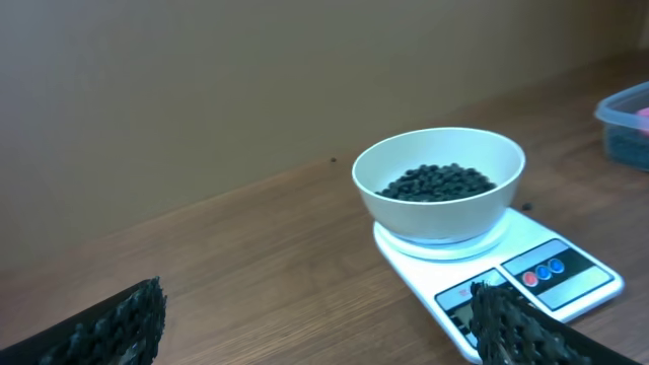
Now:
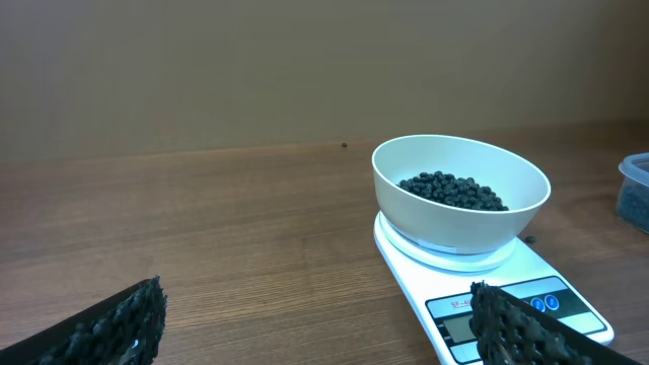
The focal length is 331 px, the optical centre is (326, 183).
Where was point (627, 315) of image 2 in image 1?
[634, 259]
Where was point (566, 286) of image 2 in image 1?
[567, 246]
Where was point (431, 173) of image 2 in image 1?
[416, 169]
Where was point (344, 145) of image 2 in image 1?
[333, 160]
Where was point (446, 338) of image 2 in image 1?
[460, 327]
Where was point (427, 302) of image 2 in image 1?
[436, 296]
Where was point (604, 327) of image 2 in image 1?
[611, 278]
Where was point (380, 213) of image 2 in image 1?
[376, 221]
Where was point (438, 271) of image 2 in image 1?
[440, 263]
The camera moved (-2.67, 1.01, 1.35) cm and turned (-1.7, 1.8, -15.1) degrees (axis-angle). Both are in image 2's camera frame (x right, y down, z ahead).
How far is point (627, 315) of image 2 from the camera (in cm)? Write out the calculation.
Match in image 1: (634, 259)
Lens distortion: small
With the camera's turn undone = (634, 259) rotated by (1.7, -1.8, 15.1) degrees = (585, 320)
Parallax in x = 585 − 627 = -42 px
Pixels from centre = 585 − 326 = 259 px
Depth = (focal length × move right − pixels from centre × move ahead) ÷ parallax = (331 × (-2.67) − 259 × 1.35) ÷ (-42) = (-883.77 − 349.65) ÷ (-42) = -1233.42 ÷ (-42) = 29.4 cm
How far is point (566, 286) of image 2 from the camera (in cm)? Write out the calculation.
Match in image 1: (567, 246)
Lens distortion: small
With the camera's turn undone = (567, 246) rotated by (1.7, -1.8, 15.1) degrees = (527, 292)
Parallax in x = 527 − 566 = -39 px
Pixels from centre = 527 − 326 = 201 px
Depth = (focal length × move right − pixels from centre × move ahead) ÷ parallax = (331 × (-2.67) − 201 × 1.35) ÷ (-39) = (-883.77 − 271.35) ÷ (-39) = -1155.12 ÷ (-39) = 29.6 cm
